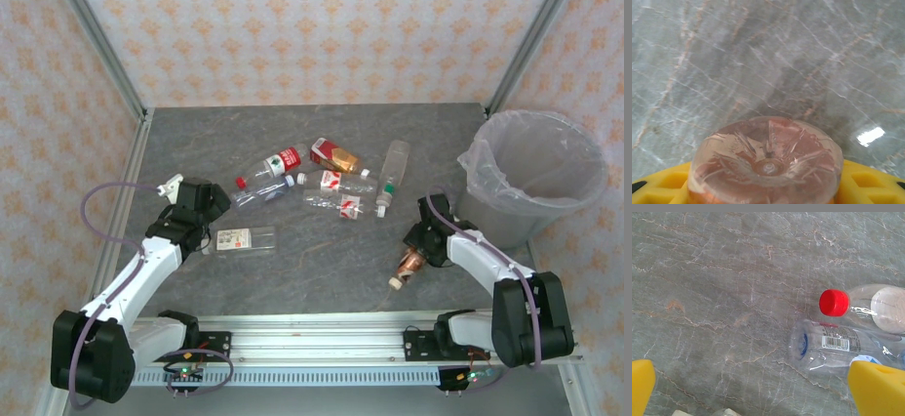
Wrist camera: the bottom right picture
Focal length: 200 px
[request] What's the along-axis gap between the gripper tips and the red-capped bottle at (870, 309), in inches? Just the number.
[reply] 5.0
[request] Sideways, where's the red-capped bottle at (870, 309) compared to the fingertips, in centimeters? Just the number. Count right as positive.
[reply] 13.7
